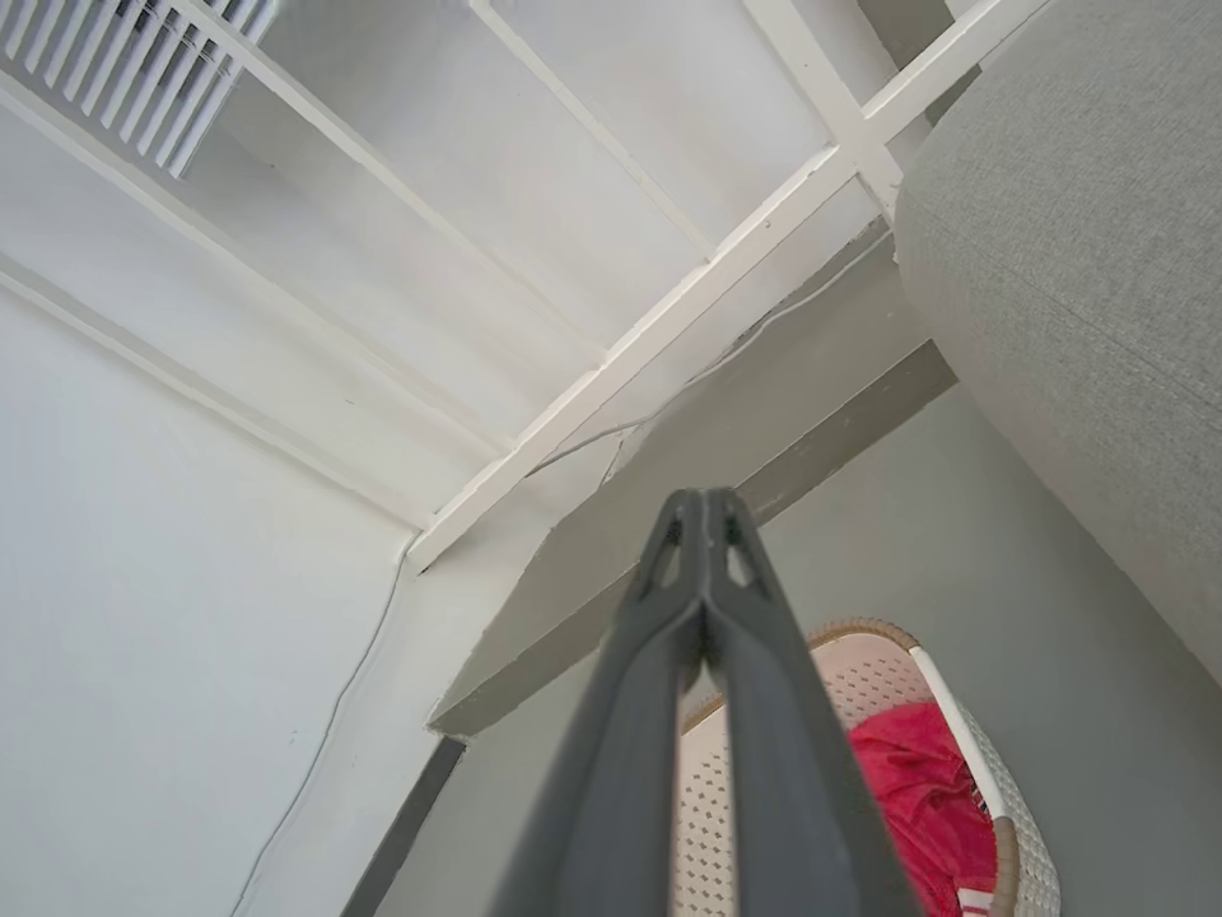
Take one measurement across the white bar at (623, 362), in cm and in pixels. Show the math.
Actual size ≈ 80.7 cm
Edges: (410, 565), (844, 155)
Apparent size = √((844 − 410)² + (565 − 155)²) = 597 px
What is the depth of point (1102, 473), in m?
0.243
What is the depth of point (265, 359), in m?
0.838
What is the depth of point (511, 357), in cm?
103.9
